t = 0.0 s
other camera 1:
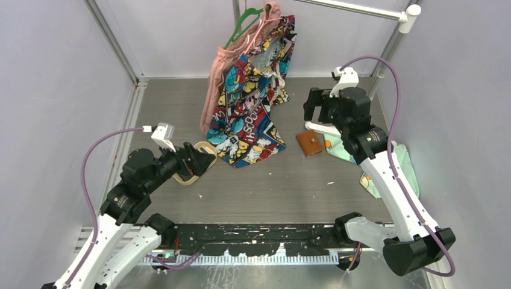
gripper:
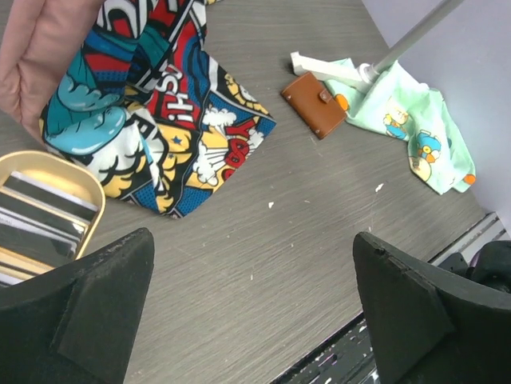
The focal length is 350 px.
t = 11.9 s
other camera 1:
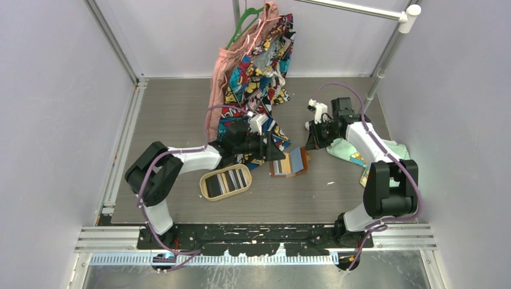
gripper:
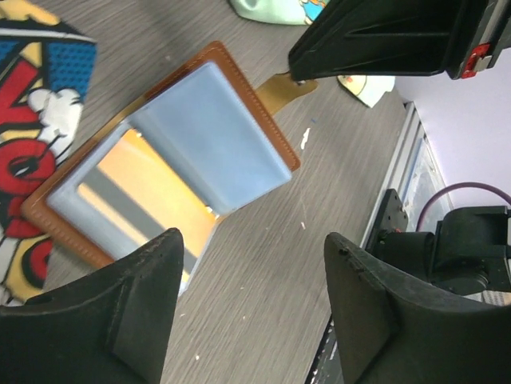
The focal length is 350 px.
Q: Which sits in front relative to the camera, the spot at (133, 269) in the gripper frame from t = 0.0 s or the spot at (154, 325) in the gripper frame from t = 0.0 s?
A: the spot at (133, 269) in the gripper frame from t = 0.0 s
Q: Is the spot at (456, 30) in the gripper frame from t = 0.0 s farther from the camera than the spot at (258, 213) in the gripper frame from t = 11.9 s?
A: yes
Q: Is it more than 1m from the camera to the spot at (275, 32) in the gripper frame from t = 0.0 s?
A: no
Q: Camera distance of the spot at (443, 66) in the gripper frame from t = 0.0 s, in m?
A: 0.756m
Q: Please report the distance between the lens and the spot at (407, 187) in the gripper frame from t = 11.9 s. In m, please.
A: 0.541m
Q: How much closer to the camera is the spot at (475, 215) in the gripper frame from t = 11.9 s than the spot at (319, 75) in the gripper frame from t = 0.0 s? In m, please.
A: 0.255m
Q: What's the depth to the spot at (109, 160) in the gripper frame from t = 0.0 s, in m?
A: 0.355m
